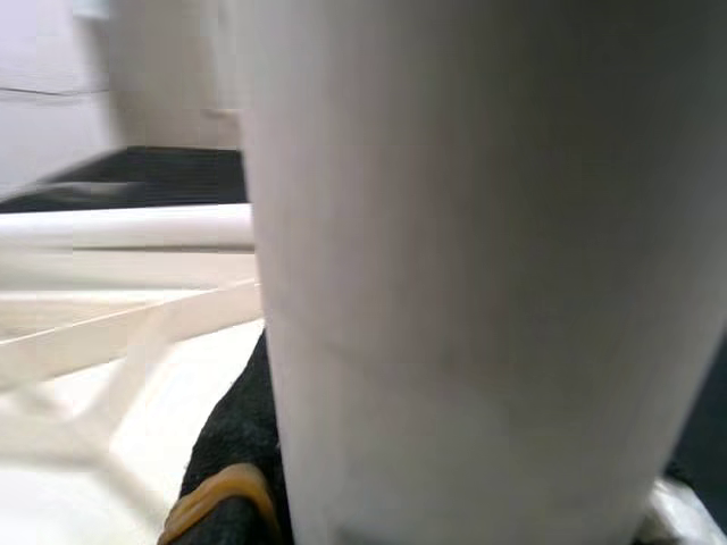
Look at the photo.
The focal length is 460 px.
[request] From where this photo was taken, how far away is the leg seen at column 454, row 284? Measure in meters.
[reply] About 0.049 m.
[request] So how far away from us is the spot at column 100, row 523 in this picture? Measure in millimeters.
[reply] About 162 mm.
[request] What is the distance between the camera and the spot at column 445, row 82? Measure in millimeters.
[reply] About 42 mm.
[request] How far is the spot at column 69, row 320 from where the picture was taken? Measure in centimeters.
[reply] About 24.8 cm.
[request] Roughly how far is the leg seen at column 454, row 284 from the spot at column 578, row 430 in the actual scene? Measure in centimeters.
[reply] About 2.7 cm.
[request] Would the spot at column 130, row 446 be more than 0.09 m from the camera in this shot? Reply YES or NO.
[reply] YES.
